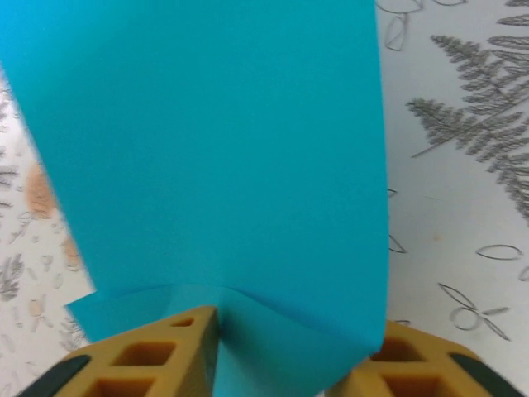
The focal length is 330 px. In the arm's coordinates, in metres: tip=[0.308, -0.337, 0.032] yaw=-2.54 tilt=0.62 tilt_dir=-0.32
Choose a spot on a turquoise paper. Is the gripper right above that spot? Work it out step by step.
Turquoise paper: pixel (208, 134)
Where the gripper would land: (267, 319)
Gap right in the image ≈ -0.020 m
Gap up in the image ≈ 0.056 m
Image right, in the arm's axes = (cos(yaw), sin(yaw)) = (cos(-2.54), sin(-2.54)) = (-0.824, -0.566)
Image up, in the arm's axes = (-sin(yaw), cos(yaw)) = (0.566, -0.824)
Move = gap right × image right + gap up × image up = -0.020 × (-0.824, -0.566) + 0.056 × (0.566, -0.824) = (0.048, -0.035) m
New position = tip + move = (0.308, -0.337) + (0.048, -0.035) = (0.356, -0.372) m
Length of the move = √(0.048² + (-0.035)²) = 0.059 m
Lined up (within 0.02 m)? 0.059 ≥ 0.02, so no
